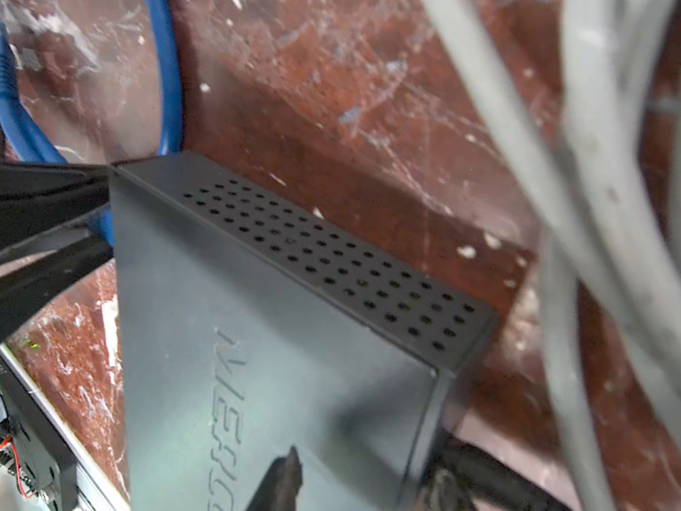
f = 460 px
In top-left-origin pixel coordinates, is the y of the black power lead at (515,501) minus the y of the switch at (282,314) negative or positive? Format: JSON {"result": "positive"}
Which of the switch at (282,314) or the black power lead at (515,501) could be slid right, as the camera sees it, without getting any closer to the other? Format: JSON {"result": "the black power lead"}
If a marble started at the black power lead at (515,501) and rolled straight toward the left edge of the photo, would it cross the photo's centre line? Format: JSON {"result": "yes"}
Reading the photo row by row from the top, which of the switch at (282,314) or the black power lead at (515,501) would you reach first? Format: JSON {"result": "the switch"}
